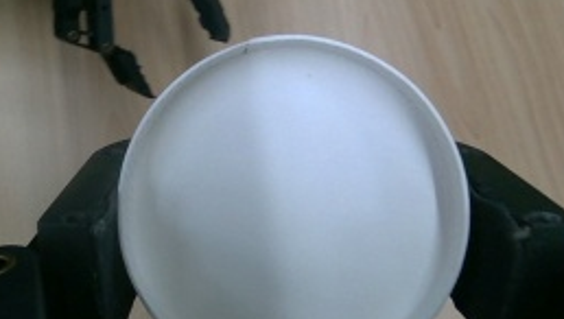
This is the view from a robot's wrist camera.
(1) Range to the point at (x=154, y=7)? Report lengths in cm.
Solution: 39.8 cm
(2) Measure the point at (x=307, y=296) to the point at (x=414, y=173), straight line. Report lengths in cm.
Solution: 2.7 cm
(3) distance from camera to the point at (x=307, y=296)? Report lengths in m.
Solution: 0.079 m
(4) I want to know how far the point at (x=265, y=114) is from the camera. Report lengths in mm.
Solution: 80 mm
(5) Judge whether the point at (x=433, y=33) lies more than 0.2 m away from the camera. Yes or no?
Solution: Yes
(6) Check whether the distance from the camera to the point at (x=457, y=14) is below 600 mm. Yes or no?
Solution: Yes
